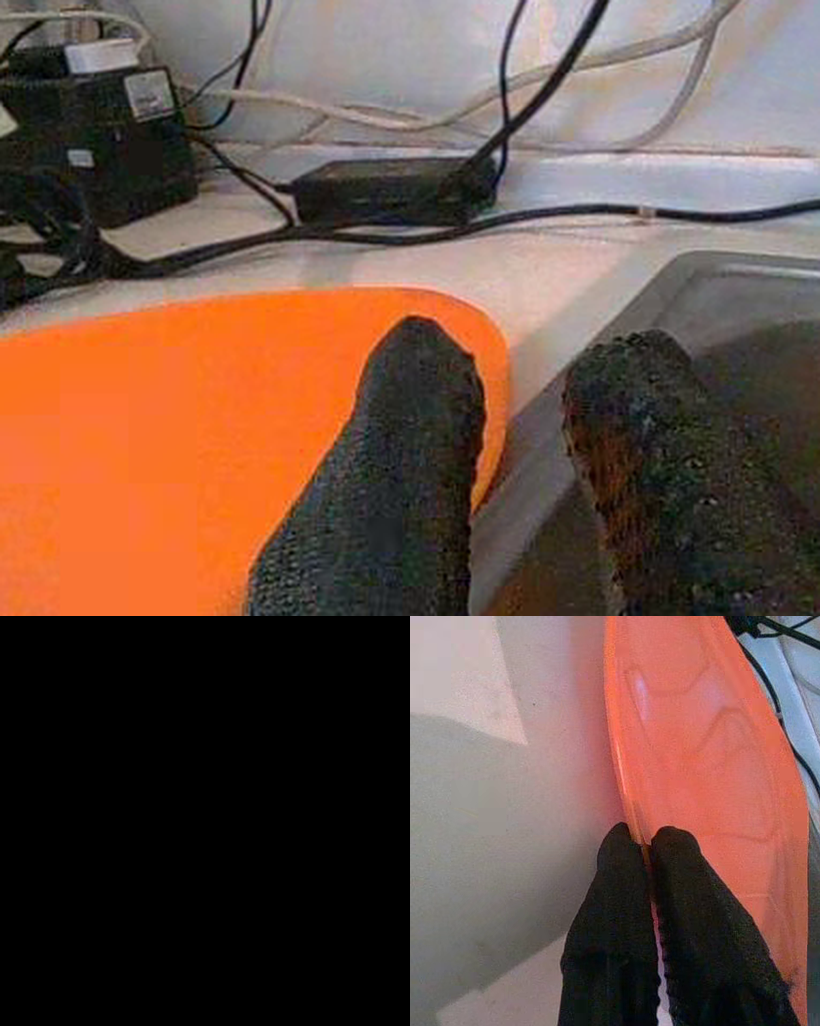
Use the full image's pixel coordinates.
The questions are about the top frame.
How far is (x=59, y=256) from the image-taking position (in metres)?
0.560

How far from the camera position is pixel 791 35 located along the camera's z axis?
43.0cm

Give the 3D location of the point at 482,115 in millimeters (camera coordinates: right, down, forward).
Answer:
(46, -124, 543)

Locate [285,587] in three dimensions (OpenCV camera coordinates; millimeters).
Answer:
(-9, 21, 64)

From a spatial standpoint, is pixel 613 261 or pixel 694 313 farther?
pixel 613 261

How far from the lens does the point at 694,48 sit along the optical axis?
45.4 cm

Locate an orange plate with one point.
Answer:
(109, 516)

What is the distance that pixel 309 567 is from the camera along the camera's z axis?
6.4cm

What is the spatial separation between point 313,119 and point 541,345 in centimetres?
32.4

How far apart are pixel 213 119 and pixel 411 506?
65.3 cm

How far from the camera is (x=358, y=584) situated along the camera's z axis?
6.1 centimetres

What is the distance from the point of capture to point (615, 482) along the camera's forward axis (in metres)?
0.082

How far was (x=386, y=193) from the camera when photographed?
54.9cm

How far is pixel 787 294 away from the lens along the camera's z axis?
1.258ft

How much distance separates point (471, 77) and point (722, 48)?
0.162m

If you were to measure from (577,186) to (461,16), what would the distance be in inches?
5.14

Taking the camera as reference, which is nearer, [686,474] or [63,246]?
[686,474]
